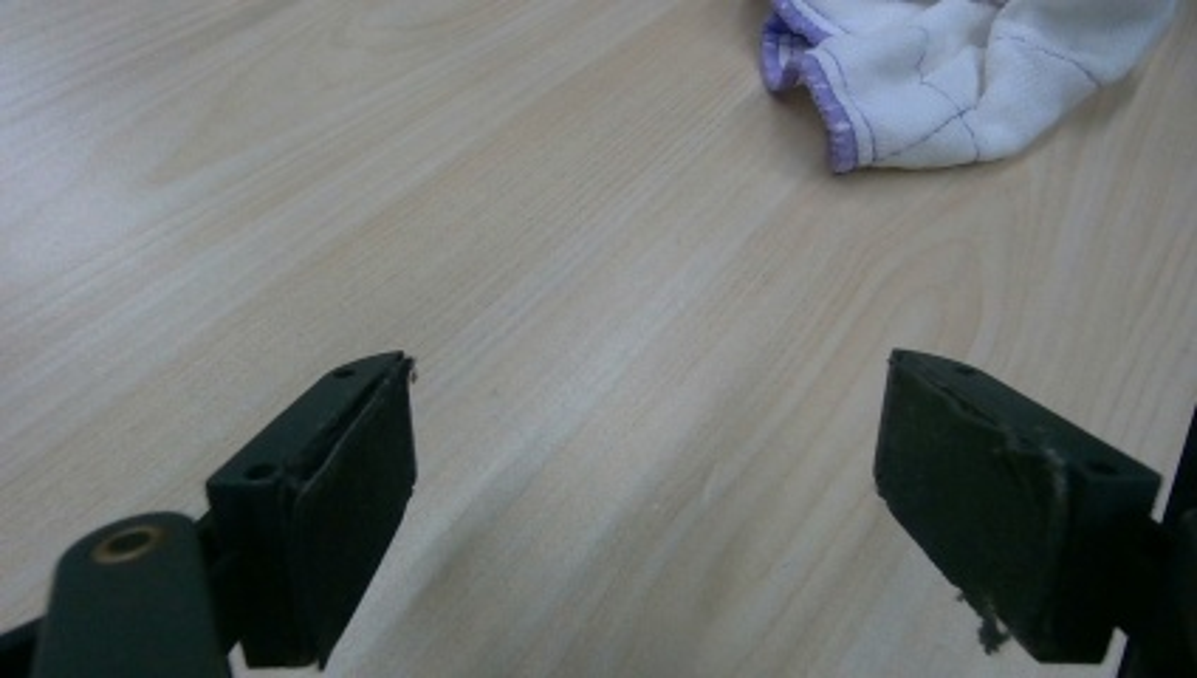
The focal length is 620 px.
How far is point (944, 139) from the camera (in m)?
0.179
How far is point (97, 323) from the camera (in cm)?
14.0
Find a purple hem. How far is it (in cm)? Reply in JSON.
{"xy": [842, 134], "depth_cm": 17.3}
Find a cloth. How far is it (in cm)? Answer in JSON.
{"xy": [941, 80], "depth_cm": 18.8}
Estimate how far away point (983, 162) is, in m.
0.184
